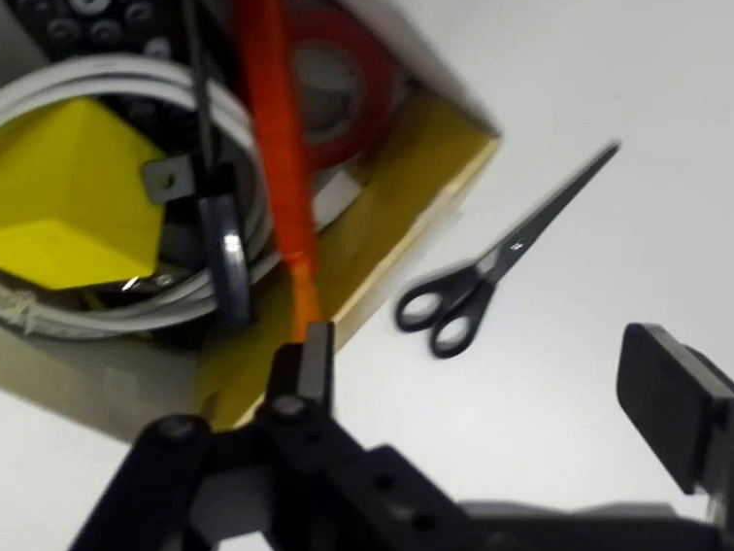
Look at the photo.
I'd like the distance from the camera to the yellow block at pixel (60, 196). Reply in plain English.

Maybe 203 millimeters.

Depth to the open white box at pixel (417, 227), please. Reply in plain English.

239 millimeters or so.

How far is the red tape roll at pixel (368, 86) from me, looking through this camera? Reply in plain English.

Maybe 288 millimeters.

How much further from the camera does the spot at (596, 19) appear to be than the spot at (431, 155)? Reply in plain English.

That's about 59 millimeters.

